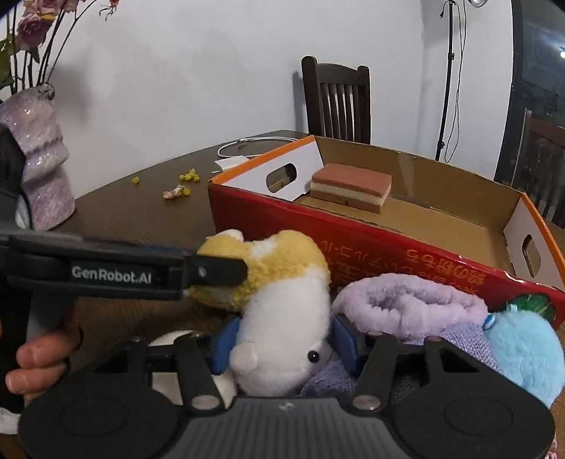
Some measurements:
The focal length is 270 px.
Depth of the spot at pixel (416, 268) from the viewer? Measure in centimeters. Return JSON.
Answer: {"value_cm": 17.0}
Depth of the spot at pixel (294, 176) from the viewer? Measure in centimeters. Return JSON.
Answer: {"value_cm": 34.8}
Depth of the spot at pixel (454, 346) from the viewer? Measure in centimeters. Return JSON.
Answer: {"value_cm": 7.2}
